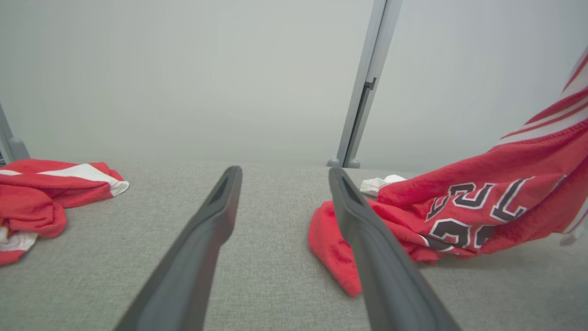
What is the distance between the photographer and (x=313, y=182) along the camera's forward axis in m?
0.381

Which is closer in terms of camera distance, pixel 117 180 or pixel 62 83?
pixel 117 180

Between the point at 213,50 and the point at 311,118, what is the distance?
321 millimetres

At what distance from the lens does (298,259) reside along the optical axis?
0.781ft

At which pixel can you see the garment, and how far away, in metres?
[443, 221], 0.229 metres

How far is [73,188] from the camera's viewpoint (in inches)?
10.53

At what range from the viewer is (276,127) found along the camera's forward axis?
2.251 ft

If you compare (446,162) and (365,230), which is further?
(446,162)

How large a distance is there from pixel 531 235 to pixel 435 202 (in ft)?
0.286

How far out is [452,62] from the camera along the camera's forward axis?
62.8cm

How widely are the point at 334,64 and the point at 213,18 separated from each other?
32.9cm

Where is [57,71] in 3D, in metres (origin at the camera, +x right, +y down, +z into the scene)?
(-0.625, -0.248, 0.557)

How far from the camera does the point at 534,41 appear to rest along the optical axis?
609 millimetres

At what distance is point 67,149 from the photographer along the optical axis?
2.174 feet

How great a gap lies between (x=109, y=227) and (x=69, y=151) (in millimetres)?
651

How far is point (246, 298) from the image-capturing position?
0.198 meters

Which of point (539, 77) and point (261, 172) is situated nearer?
point (261, 172)

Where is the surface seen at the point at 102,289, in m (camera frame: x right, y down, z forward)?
(-0.163, 0.106, 0.189)
